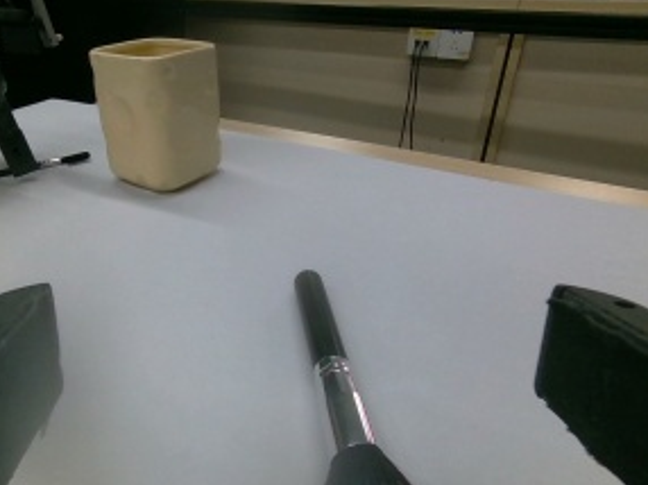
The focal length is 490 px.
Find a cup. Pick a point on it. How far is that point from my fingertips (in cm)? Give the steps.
Where the fingertips would meet: pixel (291, 295), depth ≈ 11.2 cm
Cup: pixel (155, 73), depth ≈ 35.7 cm
Ahead = object depth - fingertip depth = 35.7 - 11.2 = 24.5 cm
Right of the fingertips ≈ -8.0 cm
Down from the fingertips ≈ -14.7 cm
Total distance = sqrt(ahead^2 + right^2 + down^2) = sqrt(24.5^2 + (-8.0)^2 + (-14.7)^2) = 29.7 cm
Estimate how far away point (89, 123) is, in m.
0.599
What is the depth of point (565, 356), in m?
0.085
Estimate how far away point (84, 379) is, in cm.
23.5
